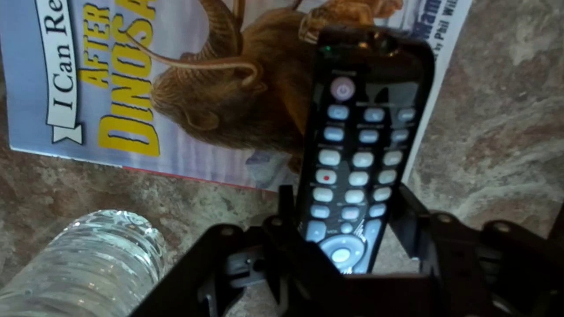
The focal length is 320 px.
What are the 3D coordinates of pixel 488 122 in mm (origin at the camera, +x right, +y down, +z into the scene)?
(125, -24, 198)

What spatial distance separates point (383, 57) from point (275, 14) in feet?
0.230

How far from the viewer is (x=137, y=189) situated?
20.0 centimetres

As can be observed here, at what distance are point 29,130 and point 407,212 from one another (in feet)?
0.676

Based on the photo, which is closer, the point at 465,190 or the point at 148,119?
the point at 148,119

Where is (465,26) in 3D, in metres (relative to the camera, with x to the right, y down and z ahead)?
(0.099, -0.074, 0.177)

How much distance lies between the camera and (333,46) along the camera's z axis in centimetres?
12.6

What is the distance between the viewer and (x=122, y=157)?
7.49 inches

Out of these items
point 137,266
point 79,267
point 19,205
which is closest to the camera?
point 79,267

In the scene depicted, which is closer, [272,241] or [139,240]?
[272,241]

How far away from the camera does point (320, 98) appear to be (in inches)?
5.09

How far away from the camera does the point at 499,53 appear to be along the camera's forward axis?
7.22 inches

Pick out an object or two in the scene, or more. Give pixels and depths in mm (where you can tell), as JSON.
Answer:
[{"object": "slim glossy black remote", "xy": [361, 168], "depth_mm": 142}, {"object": "clear ribbed plastic bottle", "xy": [98, 266]}]

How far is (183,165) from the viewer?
19.3cm

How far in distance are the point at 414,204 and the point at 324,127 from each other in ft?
0.169

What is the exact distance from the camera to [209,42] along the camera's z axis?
6.71 inches

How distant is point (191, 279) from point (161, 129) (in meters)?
0.115

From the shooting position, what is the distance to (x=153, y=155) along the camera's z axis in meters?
0.191
